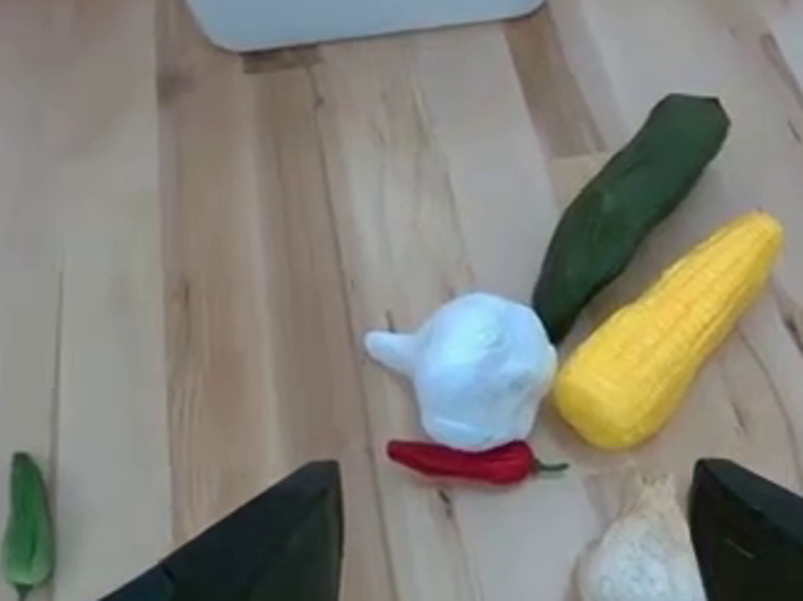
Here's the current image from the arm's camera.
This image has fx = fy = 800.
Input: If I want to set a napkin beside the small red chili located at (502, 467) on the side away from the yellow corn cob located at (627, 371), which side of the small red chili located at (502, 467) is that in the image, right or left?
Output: Left.
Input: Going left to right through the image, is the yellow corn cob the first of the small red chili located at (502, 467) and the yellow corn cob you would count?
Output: No.
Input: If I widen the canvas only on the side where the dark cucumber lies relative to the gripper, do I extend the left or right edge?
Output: Right.
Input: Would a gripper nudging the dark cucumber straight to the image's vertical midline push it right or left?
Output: Left.
